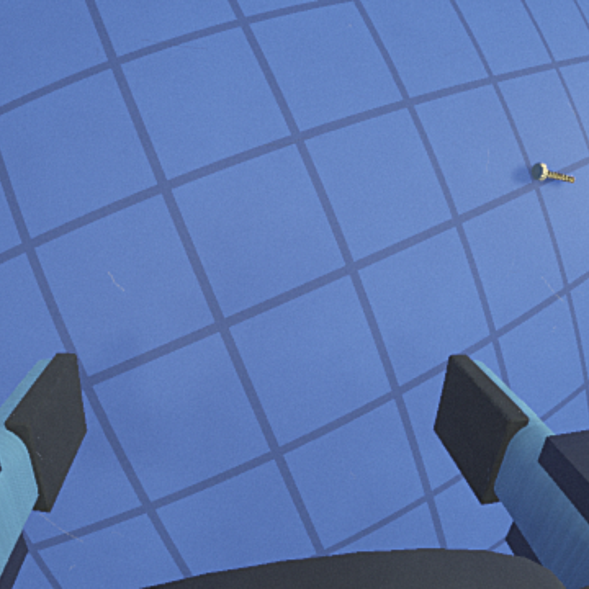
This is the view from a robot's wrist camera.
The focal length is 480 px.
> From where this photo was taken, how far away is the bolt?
It's 20 centimetres away.
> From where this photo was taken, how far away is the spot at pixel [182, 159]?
It's 19 centimetres away.
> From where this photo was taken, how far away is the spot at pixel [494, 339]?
It's 21 centimetres away.
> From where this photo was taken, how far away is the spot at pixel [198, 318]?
It's 19 centimetres away.
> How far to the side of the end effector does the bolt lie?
15 centimetres right or so.
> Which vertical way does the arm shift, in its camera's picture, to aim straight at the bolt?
Up.
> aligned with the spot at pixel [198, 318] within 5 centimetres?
Yep
